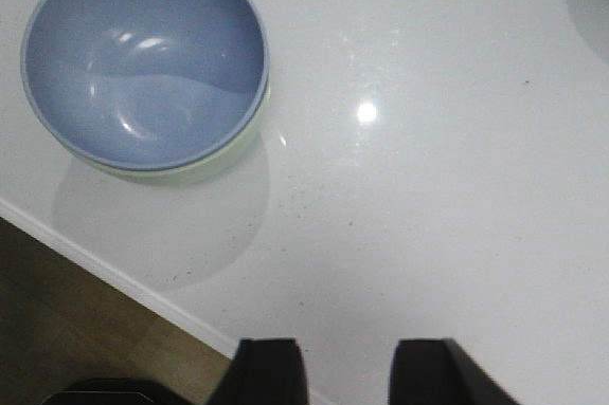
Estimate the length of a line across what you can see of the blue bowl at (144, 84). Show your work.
True size ≈ 13.1 cm
Edge pixels: (24, 84), (267, 84)
Size in the image = 267 − 24 = 243 px
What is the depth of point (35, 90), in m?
0.29
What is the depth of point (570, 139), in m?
0.36
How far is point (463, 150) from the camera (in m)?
0.36
